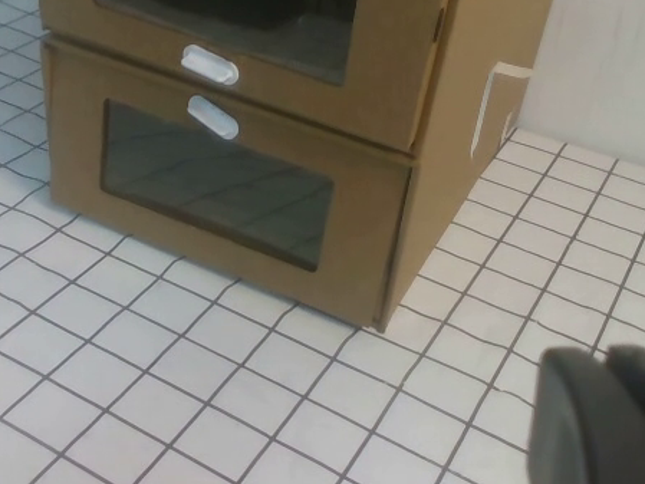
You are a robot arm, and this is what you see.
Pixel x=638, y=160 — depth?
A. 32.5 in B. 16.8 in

A

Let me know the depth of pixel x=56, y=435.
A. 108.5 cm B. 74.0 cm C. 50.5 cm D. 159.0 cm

C

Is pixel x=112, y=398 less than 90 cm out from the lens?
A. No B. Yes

B

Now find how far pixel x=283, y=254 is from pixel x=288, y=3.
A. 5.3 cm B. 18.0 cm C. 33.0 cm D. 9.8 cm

B

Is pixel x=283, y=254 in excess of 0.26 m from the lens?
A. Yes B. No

A

